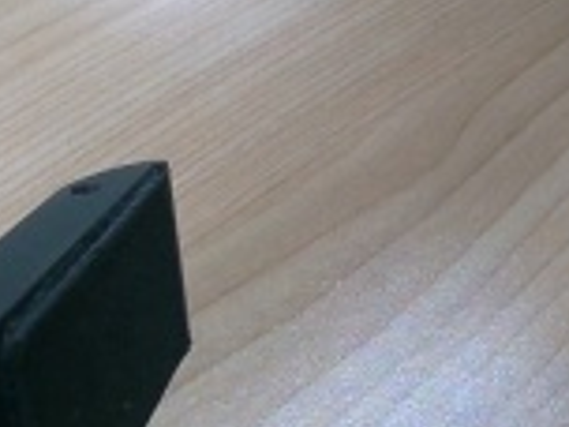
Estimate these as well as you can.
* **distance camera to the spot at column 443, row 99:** 7 in
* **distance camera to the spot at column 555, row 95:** 7 in
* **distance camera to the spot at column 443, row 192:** 7 in
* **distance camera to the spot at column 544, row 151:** 7 in
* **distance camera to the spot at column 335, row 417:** 6 in
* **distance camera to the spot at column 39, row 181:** 8 in
